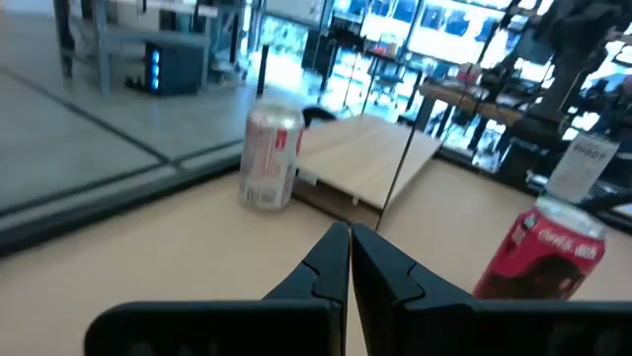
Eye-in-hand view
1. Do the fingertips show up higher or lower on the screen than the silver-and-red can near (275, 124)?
Lower
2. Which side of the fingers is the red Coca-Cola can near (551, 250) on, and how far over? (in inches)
7.1 in to the right
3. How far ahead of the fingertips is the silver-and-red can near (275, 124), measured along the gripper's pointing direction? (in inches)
9.8 in
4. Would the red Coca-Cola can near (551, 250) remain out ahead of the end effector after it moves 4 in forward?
Yes
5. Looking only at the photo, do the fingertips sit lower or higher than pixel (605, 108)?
Lower
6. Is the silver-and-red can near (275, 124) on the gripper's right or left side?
Left
